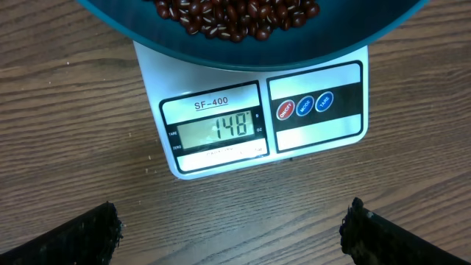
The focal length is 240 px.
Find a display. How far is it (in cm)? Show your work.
Position in the image: (228, 127)
Opposite edges: (180, 137), (251, 122)
Span in pixels = sqrt((251 - 180)**2 + (137 - 122)**2) = 73 px
Actual span ~ 5.2 cm
Distance = focal length * actual span / span in pixels = 240 * 5.2 / 73 = 17.1 cm
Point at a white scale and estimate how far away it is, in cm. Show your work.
Position in the image: (241, 120)
Opposite edges: (152, 110), (367, 114)
Span in pixels = sqrt((367 - 152)**2 + (114 - 110)**2) = 215 px
Actual span ~ 15.7 cm
Distance = focal length * actual span / span in pixels = 240 * 15.7 / 215 = 17.5 cm
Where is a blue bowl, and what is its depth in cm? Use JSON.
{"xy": [352, 22], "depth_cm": 10.5}
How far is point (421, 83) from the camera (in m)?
0.196
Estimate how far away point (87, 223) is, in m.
0.077
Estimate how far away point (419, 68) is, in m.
0.193
